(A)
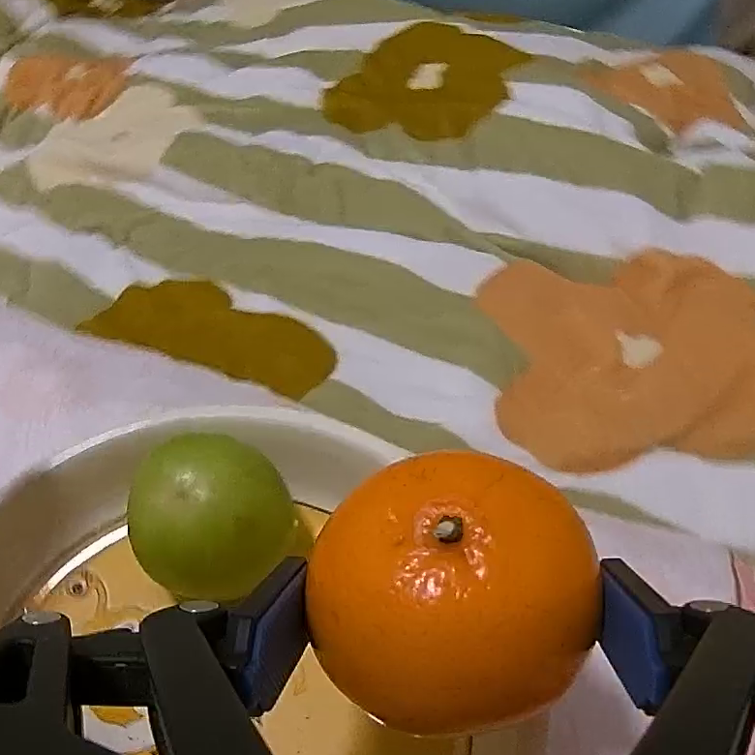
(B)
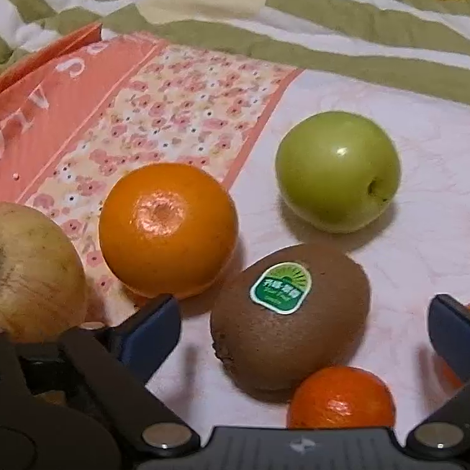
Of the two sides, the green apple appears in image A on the left.
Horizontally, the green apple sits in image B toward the right.
